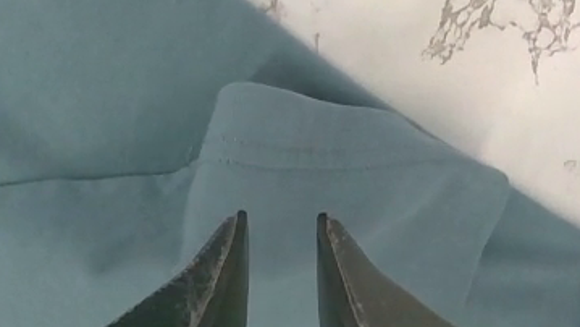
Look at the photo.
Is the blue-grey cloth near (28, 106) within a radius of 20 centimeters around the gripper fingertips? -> yep
